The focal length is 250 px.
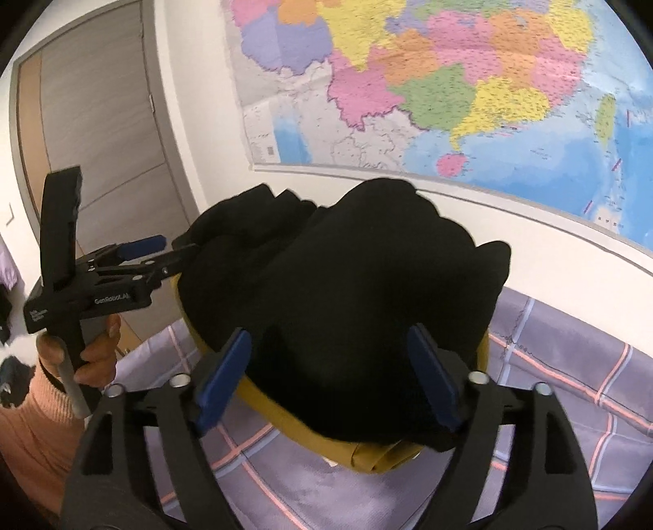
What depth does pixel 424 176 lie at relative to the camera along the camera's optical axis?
0.921 feet

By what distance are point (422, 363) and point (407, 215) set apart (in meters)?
0.140

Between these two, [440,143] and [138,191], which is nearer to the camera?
[440,143]

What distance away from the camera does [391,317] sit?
140 mm

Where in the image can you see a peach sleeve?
(29, 428)

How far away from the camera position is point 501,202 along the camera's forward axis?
0.212m

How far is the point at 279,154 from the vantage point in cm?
51.3

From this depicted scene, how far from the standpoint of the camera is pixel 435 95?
210mm

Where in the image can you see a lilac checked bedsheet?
[571, 387]

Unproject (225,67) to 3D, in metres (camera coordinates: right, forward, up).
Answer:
(-0.268, 0.462, 0.530)

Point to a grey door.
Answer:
(94, 134)

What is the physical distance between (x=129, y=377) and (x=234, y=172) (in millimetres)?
670

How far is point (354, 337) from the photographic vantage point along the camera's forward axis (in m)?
0.135

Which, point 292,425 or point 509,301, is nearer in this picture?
point 292,425

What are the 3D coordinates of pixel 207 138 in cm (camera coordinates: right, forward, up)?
(-44.1, 76.6, 47.9)

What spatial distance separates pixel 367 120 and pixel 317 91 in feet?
0.379

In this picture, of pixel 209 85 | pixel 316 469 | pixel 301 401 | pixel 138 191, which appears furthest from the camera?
pixel 138 191

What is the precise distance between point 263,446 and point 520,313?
1.037ft

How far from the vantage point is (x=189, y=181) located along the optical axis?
3.608 feet

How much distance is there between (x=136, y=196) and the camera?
0.942 m
